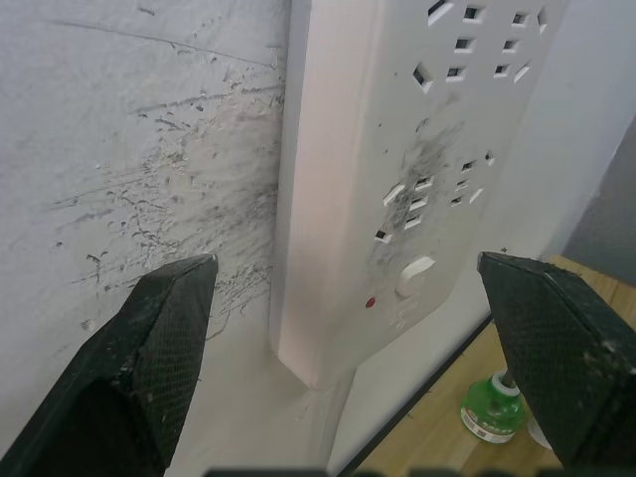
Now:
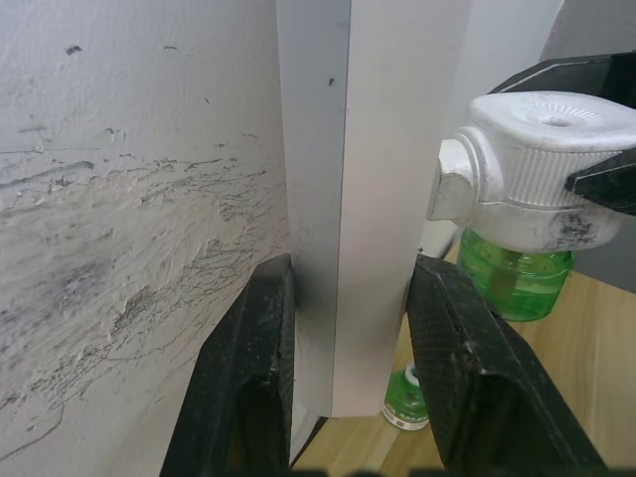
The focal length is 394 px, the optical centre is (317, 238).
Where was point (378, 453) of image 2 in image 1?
[455, 459]
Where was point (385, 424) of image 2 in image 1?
[463, 432]
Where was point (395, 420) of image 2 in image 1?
[475, 429]
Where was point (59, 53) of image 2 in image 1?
out of view
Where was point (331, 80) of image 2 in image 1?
moved
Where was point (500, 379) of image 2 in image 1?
on the gripper
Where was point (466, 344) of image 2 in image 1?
on the gripper
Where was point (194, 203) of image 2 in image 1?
hidden
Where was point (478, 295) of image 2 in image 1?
on the gripper
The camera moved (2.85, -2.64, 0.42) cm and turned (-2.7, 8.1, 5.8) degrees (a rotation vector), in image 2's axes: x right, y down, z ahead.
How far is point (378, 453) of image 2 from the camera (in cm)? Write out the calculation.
In image 1: (455, 459)
Lens distortion: small
Corrected for the turn = (455, 459) rotated by (2.7, -8.1, -5.8) degrees = (412, 416)
Parallax in y = 416 − 453 = -37 px
Pixels from centre = 416 − 238 = 178 px
Depth = (focal length × move down − pixels from centre × move ahead) / parallax = (394 × (-2.64) − 178 × 0.42) / (-37) = (-1040.16 − 74.76) / (-37) = -1114.92 / (-37) = 30.1 cm
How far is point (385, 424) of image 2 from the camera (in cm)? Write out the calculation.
In image 1: (463, 432)
Lens distortion: small
Corrected for the turn = (463, 432) rotated by (2.7, -8.1, -5.8) degrees = (417, 390)
Parallax in y = 390 − 424 = -34 px
Pixels from centre = 390 − 238 = 152 px
Depth = (focal length × move down − pixels from centre × move ahead) / parallax = (394 × (-2.64) − 152 × 0.42) / (-34) = (-1040.16 − 63.84) / (-34) = -1104 / (-34) = 32.5 cm
